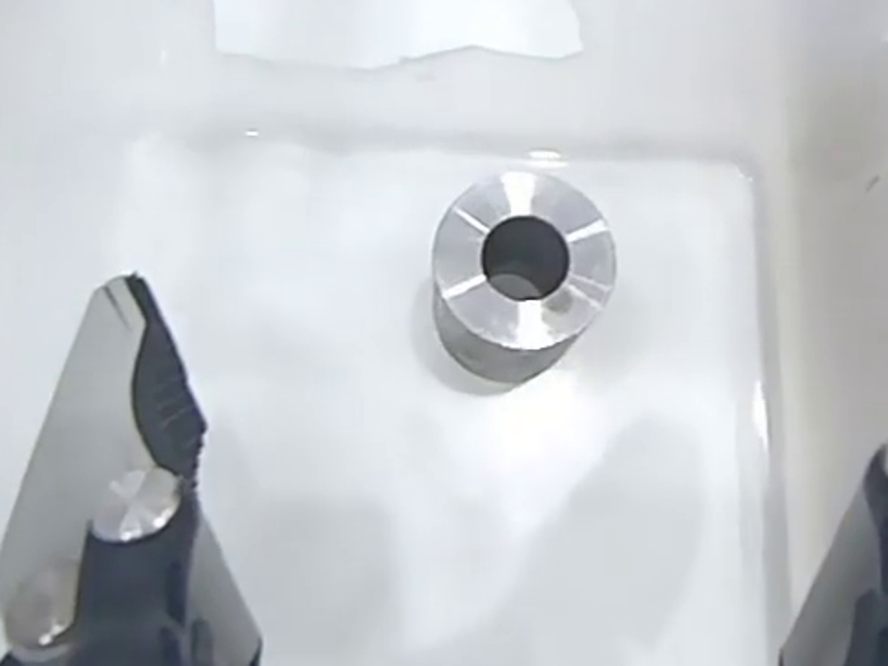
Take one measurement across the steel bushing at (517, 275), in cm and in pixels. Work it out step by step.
True size ≈ 3.8 cm
Opposite edges: (446, 212), (582, 332)
Size in pixels = √((582 - 446)² + (332 - 212)²) = 181 px
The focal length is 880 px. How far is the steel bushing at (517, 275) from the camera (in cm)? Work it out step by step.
Distance from the camera = focal length · true size / size in pixels = 880 · 3.8 / 181 = 18.5 cm
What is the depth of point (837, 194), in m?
0.209
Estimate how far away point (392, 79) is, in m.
0.208
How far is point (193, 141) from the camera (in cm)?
22.8
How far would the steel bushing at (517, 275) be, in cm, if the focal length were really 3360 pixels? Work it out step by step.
Distance from the camera = focal length · true size / size in pixels = 3360 · 3.8 / 181 = 70.5 cm
